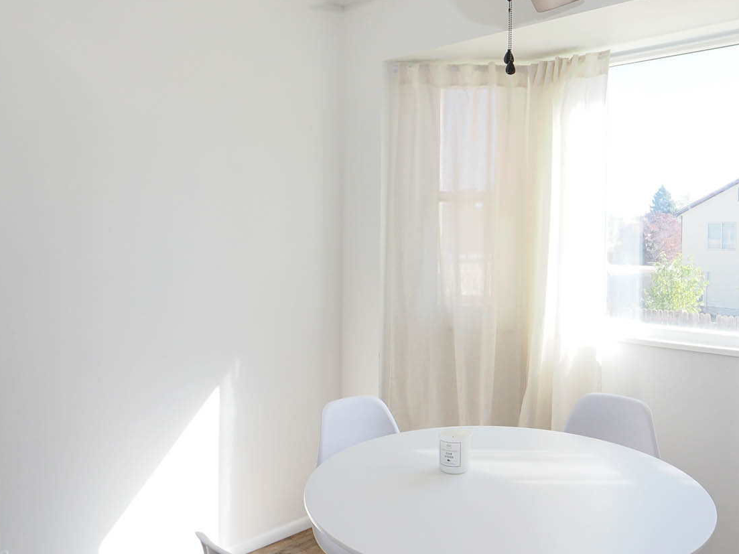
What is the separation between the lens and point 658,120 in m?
2.97

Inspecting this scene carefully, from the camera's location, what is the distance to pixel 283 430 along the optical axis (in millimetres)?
3481

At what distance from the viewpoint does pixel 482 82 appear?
129 inches

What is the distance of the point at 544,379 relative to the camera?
10.3 feet

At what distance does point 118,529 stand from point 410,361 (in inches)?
56.6

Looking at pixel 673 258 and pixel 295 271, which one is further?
pixel 295 271

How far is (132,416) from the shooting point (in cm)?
294

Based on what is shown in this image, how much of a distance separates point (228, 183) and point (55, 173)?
0.73 metres

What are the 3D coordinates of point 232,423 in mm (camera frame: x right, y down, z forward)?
(-611, 658, 3270)

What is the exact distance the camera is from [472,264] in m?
3.34

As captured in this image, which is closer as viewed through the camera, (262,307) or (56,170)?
(56,170)

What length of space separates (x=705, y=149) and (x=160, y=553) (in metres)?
2.87

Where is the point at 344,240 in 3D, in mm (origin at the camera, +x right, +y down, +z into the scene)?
(-120, -203, 3698)

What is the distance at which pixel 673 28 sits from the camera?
2694 mm

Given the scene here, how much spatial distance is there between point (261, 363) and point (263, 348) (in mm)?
70

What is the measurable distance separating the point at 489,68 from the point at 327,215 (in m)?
1.11

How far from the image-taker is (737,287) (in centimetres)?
274

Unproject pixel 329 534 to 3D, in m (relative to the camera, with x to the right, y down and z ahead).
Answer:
(-0.09, 0.59, 1.65)

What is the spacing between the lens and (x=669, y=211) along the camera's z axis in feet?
9.66

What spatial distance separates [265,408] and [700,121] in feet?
7.84

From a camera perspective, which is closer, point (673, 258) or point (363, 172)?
point (673, 258)
